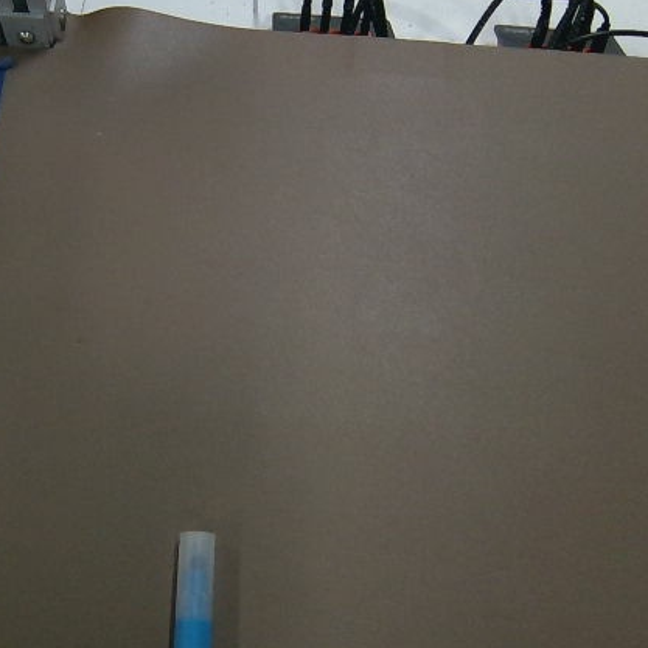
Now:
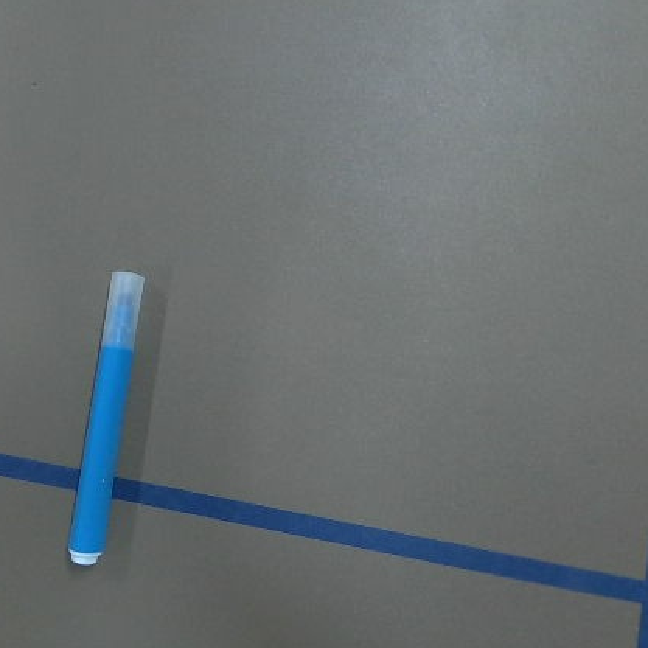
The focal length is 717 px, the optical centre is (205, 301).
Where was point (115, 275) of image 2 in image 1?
[184, 536]
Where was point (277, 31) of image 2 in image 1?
[310, 277]
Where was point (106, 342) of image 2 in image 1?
[183, 615]
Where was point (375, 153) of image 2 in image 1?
[424, 384]
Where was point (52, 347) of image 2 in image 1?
[117, 626]
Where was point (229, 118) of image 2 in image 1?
[277, 361]
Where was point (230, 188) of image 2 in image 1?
[289, 430]
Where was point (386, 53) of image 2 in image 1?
[415, 291]
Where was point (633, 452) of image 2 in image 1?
out of view
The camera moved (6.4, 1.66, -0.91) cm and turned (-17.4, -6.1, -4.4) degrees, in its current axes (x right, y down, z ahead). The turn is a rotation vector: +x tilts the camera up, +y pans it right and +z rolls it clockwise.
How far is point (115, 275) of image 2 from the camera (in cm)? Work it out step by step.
Match in image 1: (184, 536)
Lens distortion: small
Without the rotation = (184, 536) rotated by (17.4, 6.1, 4.4) degrees = (251, 311)
Shift in x = 251 - 115 = 136 px
Pixels from centre = 251 - 205 = 46 px
Depth = (focal length × move right - pixels from centre × move ahead) / shift = (717 × 6.4 - 46 × (-0.91)) / 136 = (4588.8 - (-41.86)) / 136 = 4630.66 / 136 = 34.0 cm
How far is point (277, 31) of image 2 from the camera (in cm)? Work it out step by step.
Match in image 1: (310, 277)
Lens distortion: small
Without the rotation = (310, 277) rotated by (17.4, 6.1, 4.4) degrees = (409, 59)
Shift in x = 409 - 277 = 132 px
Pixels from centre = 409 - 205 = 204 px
Depth = (focal length × move right - pixels from centre × move ahead) / shift = (717 × 6.4 - 204 × (-0.91)) / 132 = (4588.8 - (-185.64)) / 132 = 4774.44 / 132 = 36.2 cm
